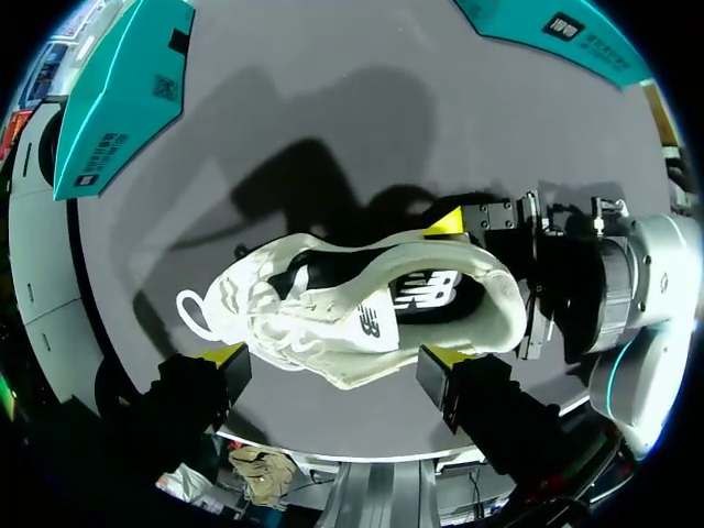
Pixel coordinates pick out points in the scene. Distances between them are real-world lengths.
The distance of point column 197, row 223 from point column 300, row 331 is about 206 mm.
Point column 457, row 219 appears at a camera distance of 158 mm.
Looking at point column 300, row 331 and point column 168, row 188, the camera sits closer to point column 300, row 331.
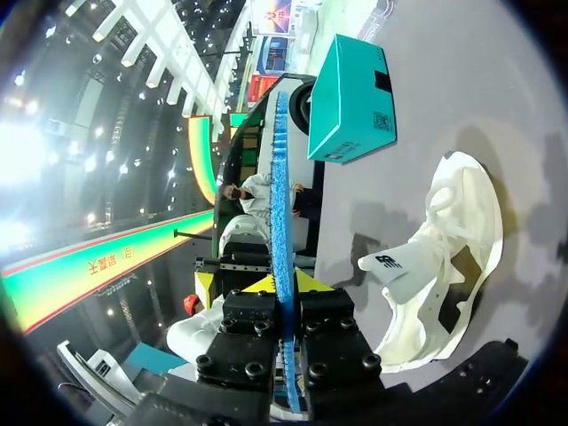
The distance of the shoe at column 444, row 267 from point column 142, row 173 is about 6346 mm.
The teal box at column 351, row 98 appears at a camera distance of 332 mm.
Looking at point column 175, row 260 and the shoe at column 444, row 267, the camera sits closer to the shoe at column 444, row 267.
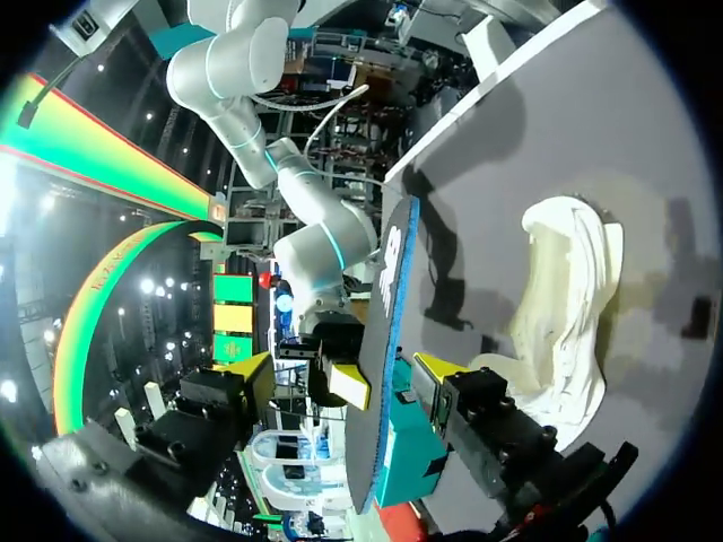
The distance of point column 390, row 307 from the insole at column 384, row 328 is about 13 mm.
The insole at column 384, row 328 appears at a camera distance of 137 mm.
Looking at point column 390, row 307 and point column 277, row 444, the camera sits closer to point column 390, row 307.
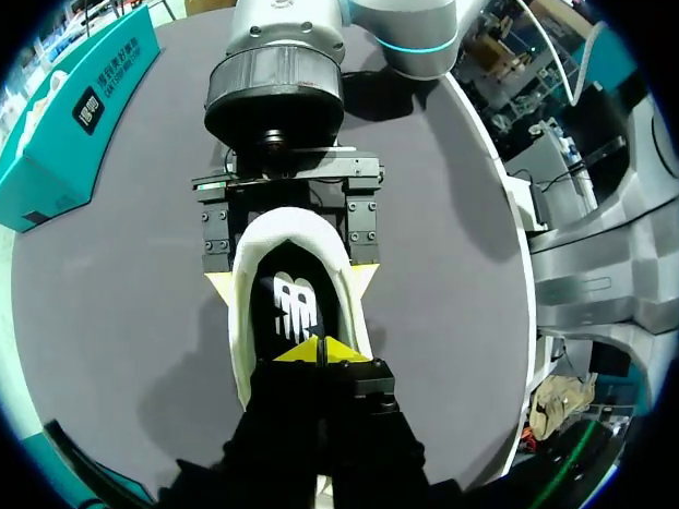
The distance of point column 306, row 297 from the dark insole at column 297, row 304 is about 8 mm.
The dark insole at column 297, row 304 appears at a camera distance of 152 mm.
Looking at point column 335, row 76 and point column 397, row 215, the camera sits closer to point column 335, row 76.
